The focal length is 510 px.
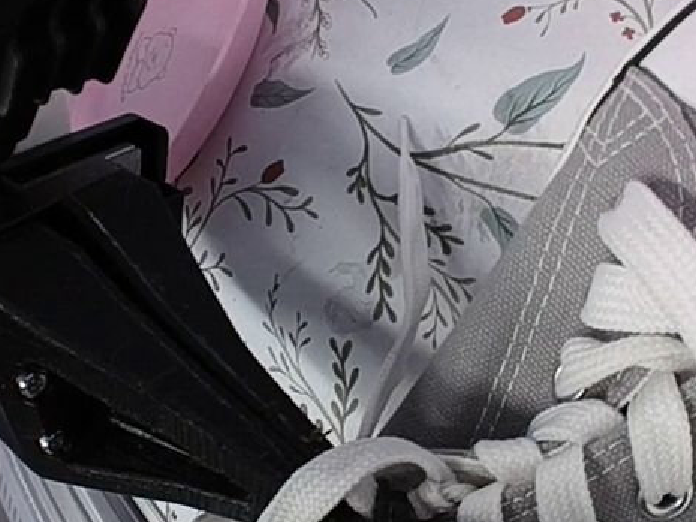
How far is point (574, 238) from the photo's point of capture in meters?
0.085

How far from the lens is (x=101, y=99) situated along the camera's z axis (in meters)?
0.265

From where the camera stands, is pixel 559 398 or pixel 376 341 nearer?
pixel 559 398

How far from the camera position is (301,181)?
0.577ft

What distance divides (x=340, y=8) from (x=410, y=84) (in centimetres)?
5.1

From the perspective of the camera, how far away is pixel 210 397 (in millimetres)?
83

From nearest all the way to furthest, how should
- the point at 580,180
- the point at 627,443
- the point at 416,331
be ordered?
the point at 627,443
the point at 580,180
the point at 416,331

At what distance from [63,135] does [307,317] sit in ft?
0.309

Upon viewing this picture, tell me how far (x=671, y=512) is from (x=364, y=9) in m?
0.177

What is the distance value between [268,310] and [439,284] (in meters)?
0.064

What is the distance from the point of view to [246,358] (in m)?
0.092

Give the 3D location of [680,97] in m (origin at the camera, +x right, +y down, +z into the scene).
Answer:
(0.059, -0.029, 0.074)

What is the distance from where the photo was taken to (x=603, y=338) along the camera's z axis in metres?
0.077

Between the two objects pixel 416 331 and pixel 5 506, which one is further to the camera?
pixel 5 506

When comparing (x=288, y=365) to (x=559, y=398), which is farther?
(x=288, y=365)

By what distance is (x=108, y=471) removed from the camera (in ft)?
0.321

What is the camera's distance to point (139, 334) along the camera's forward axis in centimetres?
8.3

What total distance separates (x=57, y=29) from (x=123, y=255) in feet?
0.141

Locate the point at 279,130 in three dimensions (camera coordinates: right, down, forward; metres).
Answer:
(-0.026, -0.049, 0.186)

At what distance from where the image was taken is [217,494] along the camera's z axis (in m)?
0.093

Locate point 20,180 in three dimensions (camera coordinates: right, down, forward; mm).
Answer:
(-74, -18, 98)

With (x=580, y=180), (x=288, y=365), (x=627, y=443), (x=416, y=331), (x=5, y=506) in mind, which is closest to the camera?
(x=627, y=443)

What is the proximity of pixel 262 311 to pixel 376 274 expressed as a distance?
0.047m
